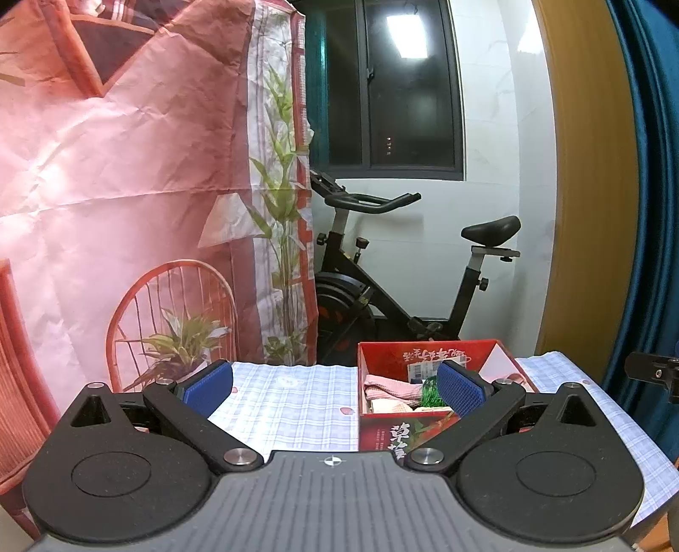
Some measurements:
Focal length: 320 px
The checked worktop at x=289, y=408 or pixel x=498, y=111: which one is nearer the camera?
the checked worktop at x=289, y=408
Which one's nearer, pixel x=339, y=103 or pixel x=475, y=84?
pixel x=475, y=84
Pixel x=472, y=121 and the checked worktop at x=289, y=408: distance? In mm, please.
1413 mm
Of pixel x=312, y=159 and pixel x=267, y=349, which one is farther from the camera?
pixel x=312, y=159
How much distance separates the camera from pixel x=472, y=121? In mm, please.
1245 mm
